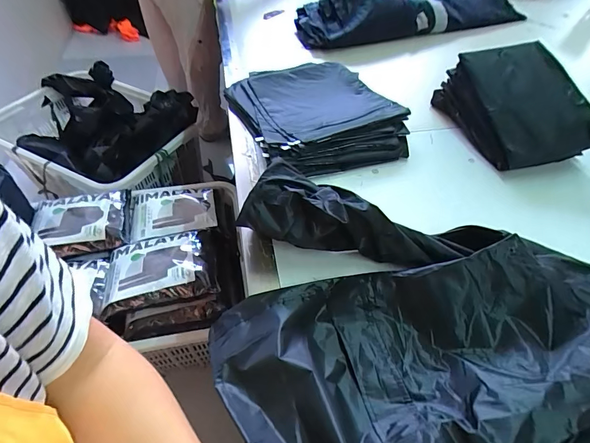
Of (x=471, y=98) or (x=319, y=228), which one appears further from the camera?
(x=471, y=98)

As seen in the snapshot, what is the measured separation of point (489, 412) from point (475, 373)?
0.169 feet

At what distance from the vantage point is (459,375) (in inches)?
17.29

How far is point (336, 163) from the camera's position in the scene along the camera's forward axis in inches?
27.57

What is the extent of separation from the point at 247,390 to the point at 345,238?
0.814 feet

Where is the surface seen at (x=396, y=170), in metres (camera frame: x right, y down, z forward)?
(0.213, -0.107, 0.728)

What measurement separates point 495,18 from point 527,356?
129.4 cm

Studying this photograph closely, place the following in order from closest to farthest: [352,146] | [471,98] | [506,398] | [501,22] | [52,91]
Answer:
[506,398] → [352,146] → [471,98] → [501,22] → [52,91]

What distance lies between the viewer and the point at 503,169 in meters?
0.731

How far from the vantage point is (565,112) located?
0.700m

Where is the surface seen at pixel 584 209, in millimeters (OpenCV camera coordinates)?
(568, -23, 679)

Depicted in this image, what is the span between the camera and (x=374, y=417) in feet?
1.381

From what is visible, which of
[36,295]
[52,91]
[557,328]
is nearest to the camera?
[36,295]

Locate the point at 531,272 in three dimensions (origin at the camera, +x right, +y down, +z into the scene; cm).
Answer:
(33.3, 7.2, 48.6)

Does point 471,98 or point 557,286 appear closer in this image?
point 557,286

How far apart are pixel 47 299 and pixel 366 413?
36.6cm

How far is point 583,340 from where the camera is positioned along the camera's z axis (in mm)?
455

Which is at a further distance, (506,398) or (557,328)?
(557,328)

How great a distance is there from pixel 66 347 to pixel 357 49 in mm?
1099

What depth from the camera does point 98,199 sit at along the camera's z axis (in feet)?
3.664

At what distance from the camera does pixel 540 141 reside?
694 mm

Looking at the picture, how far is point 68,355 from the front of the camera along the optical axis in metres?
0.258

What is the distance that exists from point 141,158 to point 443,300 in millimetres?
1271
